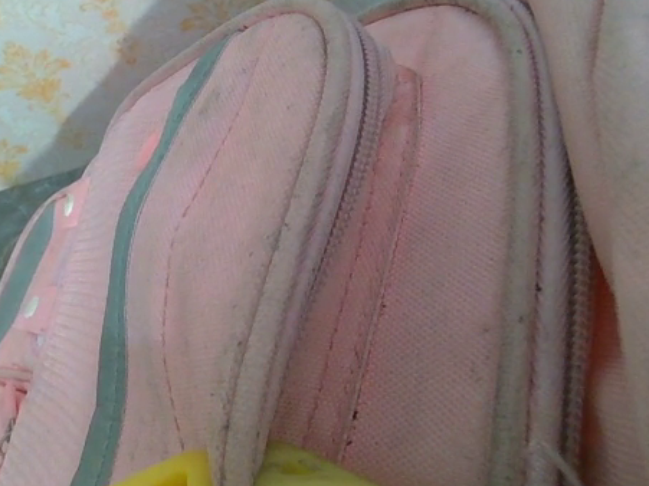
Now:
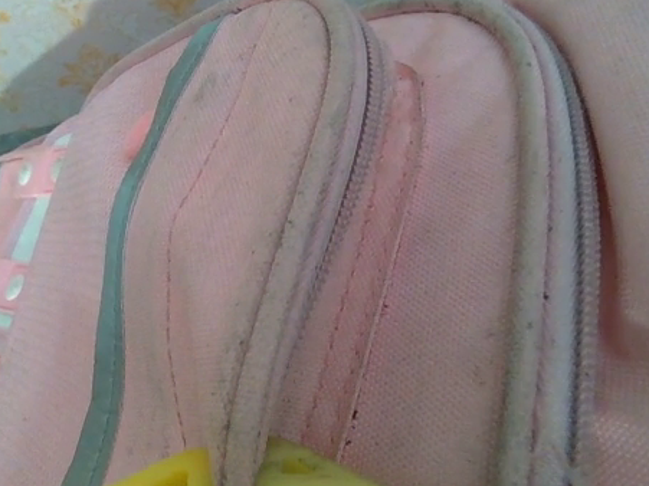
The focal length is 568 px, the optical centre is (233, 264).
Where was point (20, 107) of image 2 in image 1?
[85, 143]
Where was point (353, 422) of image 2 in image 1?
moved
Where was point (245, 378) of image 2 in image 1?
moved
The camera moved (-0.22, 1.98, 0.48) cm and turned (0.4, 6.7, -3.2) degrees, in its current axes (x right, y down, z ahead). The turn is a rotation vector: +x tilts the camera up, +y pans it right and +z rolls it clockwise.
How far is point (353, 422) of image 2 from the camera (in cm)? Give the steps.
Match in image 1: it moved, so can't triangulate
Depth by eye ≈ 9.9 cm
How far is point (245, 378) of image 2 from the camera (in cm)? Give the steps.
Match in image 1: it moved, so can't triangulate
Depth by eye ≈ 8.3 cm
